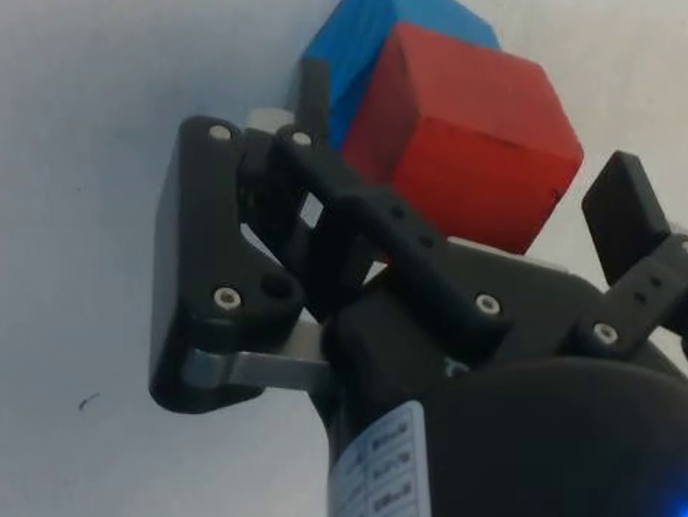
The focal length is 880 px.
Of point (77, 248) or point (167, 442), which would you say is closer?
point (77, 248)

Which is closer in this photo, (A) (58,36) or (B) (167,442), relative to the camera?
(A) (58,36)

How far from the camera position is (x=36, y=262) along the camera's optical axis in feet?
1.201

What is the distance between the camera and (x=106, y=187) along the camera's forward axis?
0.343 meters

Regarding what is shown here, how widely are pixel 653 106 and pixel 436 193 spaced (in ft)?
0.526

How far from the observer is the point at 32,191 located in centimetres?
34.2

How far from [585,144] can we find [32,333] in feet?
0.820

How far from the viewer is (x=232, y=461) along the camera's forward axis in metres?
0.468

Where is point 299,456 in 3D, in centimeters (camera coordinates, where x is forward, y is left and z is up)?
(47.0, 2.4, -10.5)

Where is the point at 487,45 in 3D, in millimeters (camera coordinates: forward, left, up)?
(287, -47, 70)

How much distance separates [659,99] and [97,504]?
35.3 centimetres

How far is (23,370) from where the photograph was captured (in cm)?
40.9

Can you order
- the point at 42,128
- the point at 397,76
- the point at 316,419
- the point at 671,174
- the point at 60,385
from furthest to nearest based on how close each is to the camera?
the point at 316,419 → the point at 60,385 → the point at 671,174 → the point at 42,128 → the point at 397,76

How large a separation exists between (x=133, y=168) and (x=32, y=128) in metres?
0.038

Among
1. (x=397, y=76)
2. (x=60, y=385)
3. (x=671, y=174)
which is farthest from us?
(x=60, y=385)

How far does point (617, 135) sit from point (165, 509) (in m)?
0.315

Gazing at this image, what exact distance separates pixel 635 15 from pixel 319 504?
1.042ft

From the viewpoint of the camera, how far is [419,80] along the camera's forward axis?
219 millimetres

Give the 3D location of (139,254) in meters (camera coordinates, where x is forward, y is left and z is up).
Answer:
(0.367, 0.085, 0.002)

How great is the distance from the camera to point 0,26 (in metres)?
0.296

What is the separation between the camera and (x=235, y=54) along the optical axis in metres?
0.309

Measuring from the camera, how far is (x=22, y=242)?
358 mm

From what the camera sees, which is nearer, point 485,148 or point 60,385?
point 485,148
